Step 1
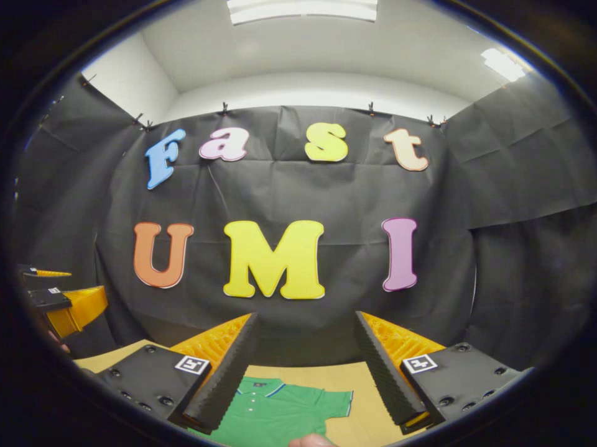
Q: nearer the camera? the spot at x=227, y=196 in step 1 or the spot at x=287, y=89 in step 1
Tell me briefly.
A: Closer: the spot at x=227, y=196 in step 1
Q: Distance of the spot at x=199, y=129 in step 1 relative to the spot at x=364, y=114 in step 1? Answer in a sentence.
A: It's about 89.5 centimetres.
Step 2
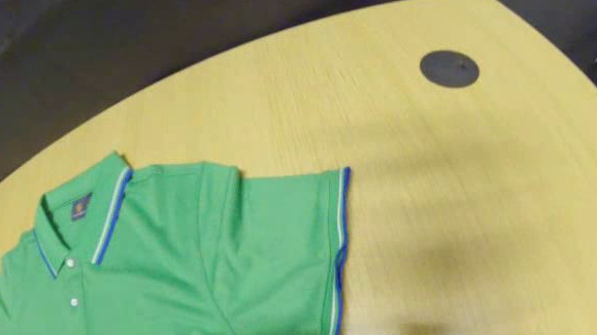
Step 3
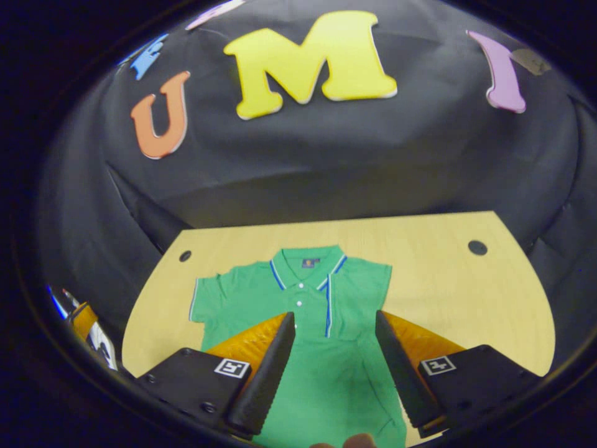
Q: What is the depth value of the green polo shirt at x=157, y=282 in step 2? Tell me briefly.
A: Depth: 23.6 centimetres.
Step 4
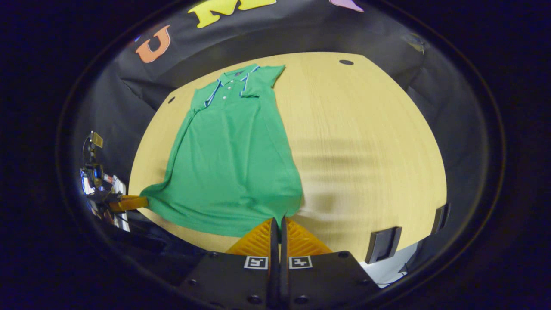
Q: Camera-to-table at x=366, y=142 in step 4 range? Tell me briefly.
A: Around 20.6 centimetres.
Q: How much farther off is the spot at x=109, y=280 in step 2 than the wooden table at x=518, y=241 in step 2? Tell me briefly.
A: Something like 7.1 centimetres.
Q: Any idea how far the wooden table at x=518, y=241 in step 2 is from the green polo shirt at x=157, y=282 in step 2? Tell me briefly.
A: About 27.4 centimetres apart.
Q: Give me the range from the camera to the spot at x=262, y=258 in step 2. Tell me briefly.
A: Looks like 22.4 centimetres.
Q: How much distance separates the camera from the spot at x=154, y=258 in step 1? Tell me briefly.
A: Approximately 61.5 centimetres.
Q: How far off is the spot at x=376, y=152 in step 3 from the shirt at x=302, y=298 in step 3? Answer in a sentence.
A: That's roughly 37.2 centimetres.
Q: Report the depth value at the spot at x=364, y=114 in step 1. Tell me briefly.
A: Maybe 91.6 centimetres.
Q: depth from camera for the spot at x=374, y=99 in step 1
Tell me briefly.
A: Looks like 153.4 centimetres.
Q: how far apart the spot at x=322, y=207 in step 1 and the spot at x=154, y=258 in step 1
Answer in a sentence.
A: That's roughly 69.5 centimetres.
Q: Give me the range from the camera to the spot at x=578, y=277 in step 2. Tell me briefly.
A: Depth: 14.7 centimetres.
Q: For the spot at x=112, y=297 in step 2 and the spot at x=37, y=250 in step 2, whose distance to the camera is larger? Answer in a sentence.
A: The spot at x=37, y=250 in step 2 is further.
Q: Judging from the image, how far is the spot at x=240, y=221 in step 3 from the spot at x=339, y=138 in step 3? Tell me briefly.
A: 42.1 centimetres
